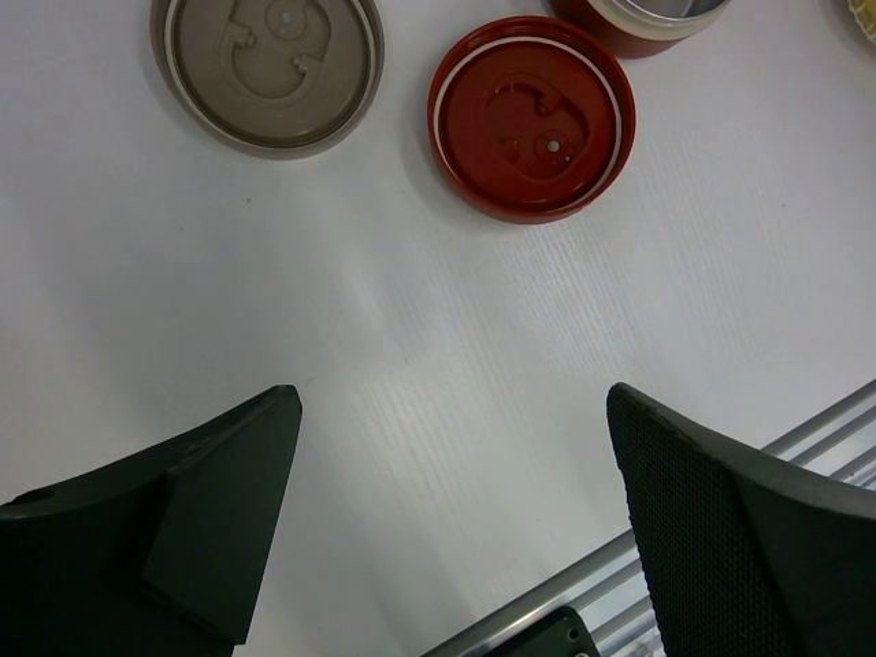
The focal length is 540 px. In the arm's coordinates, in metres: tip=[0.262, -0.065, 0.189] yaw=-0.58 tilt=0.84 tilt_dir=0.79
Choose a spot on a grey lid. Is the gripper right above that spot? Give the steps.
Grey lid: pixel (281, 74)
Going straight down, the gripper lands at: (388, 348)
Error right in the image ≈ -0.058 m
Error up in the image ≈ 0.151 m
Image right, in the arm's axes = (cos(yaw), sin(yaw)) = (cos(-0.58), sin(-0.58)) = (0.836, -0.548)
Image up, in the arm's axes = (-sin(yaw), cos(yaw)) = (0.548, 0.836)
Move = error right × image right + error up × image up = -0.058 × (0.836, -0.548) + 0.151 × (0.548, 0.836) = (0.034, 0.158) m
Target = tip + move = (0.262, -0.065) + (0.034, 0.158) = (0.296, 0.093) m
Distance to move = √(0.034² + 0.158²) = 0.162 m
Lined up (within 0.02 m)? 0.162 ≥ 0.02, so no
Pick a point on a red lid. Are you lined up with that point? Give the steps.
Red lid: pixel (530, 103)
Going straight down, the gripper lands at: (388, 348)
Error right in the image ≈ 0.082 m
Error up in the image ≈ 0.142 m
Image right, in the arm's axes = (cos(yaw), sin(yaw)) = (cos(-0.58), sin(-0.58)) = (0.836, -0.548)
Image up, in the arm's axes = (-sin(yaw), cos(yaw)) = (0.548, 0.836)
Move = error right × image right + error up × image up = 0.082 × (0.836, -0.548) + 0.142 × (0.548, 0.836) = (0.146, 0.074) m
Target = tip + move = (0.262, -0.065) + (0.146, 0.074) = (0.408, 0.009) m
Distance to move = √(0.146² + 0.074²) = 0.164 m
Lined up (within 0.02 m)? 0.164 ≥ 0.02, so no
